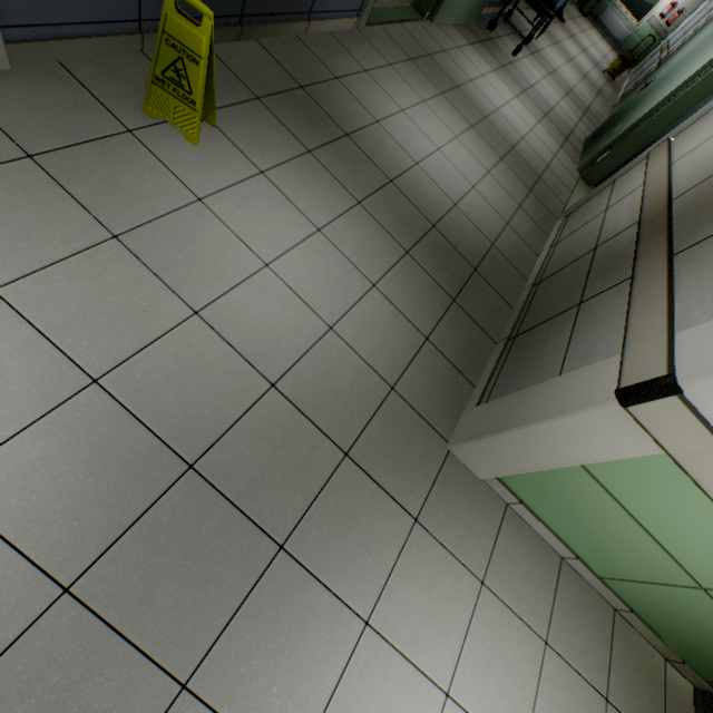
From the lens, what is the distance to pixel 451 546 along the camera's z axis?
1.87m

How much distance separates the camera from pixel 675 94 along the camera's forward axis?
4270 mm

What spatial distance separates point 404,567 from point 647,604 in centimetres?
156

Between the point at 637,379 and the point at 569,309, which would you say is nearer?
the point at 637,379

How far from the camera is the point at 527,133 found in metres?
4.91

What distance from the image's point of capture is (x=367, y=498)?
5.74 feet

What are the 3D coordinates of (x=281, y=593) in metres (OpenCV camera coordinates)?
(-0.30, 0.95, 1.42)

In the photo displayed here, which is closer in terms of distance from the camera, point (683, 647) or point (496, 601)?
point (496, 601)

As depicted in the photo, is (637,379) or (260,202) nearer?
(637,379)

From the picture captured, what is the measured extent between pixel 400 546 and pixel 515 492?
2.63 ft

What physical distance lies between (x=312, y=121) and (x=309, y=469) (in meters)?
2.54

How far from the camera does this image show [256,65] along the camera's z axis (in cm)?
265

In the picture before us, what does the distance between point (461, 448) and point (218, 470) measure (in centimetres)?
130

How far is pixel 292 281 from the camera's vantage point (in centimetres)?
204

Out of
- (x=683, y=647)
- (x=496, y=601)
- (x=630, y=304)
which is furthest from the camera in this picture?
(x=683, y=647)

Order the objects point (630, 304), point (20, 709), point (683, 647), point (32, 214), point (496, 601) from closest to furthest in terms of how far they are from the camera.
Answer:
point (20, 709), point (32, 214), point (630, 304), point (496, 601), point (683, 647)

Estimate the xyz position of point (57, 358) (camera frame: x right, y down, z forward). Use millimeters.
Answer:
(-1150, 6, 1371)

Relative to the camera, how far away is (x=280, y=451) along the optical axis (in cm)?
164

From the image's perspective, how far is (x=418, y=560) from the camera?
175 cm

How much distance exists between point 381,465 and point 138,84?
8.41 feet

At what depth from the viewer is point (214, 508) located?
1427 millimetres

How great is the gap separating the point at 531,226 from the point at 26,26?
406cm

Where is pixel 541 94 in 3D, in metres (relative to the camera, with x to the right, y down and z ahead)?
(3.13, -4.43, 6.02)
